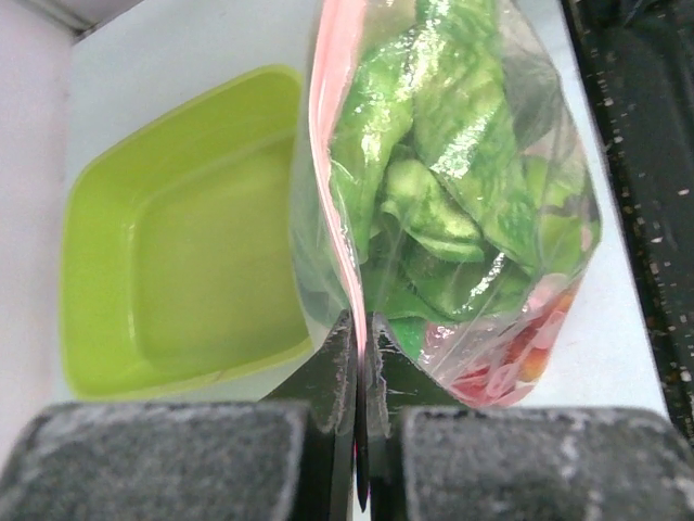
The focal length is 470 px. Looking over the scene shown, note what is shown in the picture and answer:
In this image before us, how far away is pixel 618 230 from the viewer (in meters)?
0.342

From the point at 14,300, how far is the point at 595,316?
0.703 m

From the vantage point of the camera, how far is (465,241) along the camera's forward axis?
164 mm

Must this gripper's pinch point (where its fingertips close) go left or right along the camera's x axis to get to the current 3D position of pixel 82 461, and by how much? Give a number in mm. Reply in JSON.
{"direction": "left", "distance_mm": 24}

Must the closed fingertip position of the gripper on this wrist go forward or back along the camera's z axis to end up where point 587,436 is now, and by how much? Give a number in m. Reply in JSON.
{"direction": "back", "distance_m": 0.117}

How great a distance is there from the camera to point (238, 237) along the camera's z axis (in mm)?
521

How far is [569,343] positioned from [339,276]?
27.0cm

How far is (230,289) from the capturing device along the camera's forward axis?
1.678 feet

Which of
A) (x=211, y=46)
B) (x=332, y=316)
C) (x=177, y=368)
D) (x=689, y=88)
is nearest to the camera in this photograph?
(x=332, y=316)

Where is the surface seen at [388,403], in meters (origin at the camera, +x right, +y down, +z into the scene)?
(0.007, 0.024, 0.079)

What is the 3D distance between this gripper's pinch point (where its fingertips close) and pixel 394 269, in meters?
0.022

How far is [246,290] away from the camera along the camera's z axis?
19.67 inches

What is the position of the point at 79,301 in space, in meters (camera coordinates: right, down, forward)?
(-0.300, 0.046, 0.538)

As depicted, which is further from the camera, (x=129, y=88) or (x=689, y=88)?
(x=129, y=88)

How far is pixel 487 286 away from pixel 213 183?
44.7 centimetres

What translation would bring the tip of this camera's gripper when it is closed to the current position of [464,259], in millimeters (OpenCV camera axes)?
(36, -19, 16)

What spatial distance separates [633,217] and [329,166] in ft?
0.950

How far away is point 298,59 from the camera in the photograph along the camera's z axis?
20.75 inches

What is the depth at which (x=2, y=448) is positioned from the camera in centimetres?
60.0

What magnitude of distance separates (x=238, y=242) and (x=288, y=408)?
1.631 feet

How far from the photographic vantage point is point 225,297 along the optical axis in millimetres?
513

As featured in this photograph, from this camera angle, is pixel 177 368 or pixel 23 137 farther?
pixel 23 137

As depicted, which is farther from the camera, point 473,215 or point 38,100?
point 38,100

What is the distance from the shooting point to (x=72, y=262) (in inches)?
21.32

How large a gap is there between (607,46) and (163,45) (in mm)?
566

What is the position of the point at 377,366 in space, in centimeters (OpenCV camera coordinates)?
(0.7, 2.2, 9.8)

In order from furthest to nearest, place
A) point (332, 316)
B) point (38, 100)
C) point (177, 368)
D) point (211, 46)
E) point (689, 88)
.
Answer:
point (38, 100) > point (211, 46) > point (177, 368) > point (689, 88) > point (332, 316)
